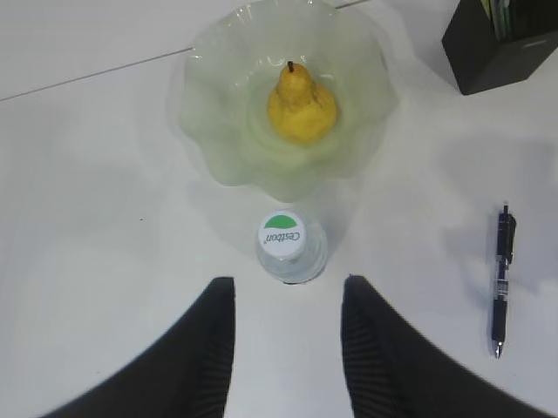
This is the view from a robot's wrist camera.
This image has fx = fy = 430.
[request] how much further forward from the fingertips to the bottle cap at [283, 236]
(A) 14.8 cm (B) 4.4 cm (C) 27.2 cm (D) 8.1 cm
[reply] (A) 14.8 cm
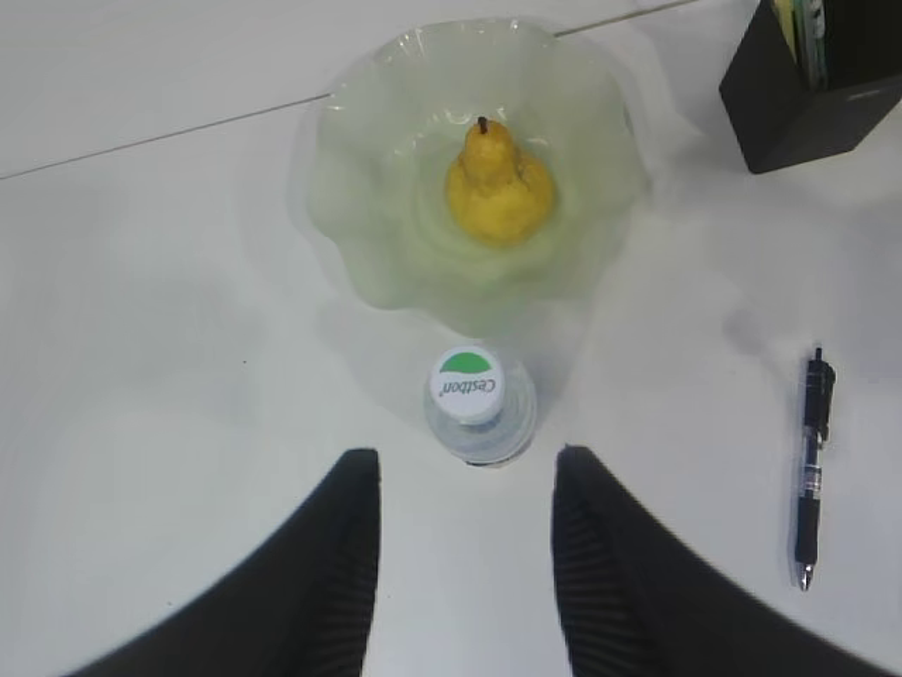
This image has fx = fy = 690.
[request] how much further forward from the fingertips to the wavy pale-green plate at [367, 240]
(A) 16.9 cm (B) 35.0 cm
[reply] (B) 35.0 cm
